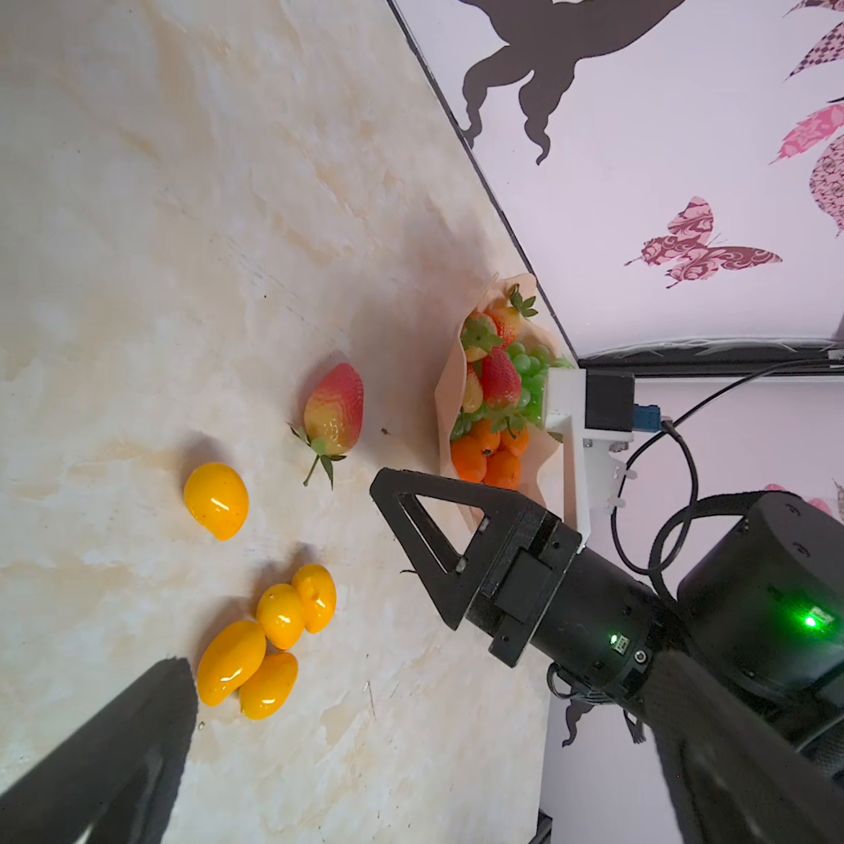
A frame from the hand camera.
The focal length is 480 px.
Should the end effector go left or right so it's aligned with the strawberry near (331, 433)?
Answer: Left.
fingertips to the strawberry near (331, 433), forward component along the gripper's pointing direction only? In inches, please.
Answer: 7.7 inches.
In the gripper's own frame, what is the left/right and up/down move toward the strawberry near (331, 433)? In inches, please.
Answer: Left: 2.0 inches, then down: 2.2 inches.
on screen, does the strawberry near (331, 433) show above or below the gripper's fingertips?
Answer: Above.
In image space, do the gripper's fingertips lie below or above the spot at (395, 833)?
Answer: Above.
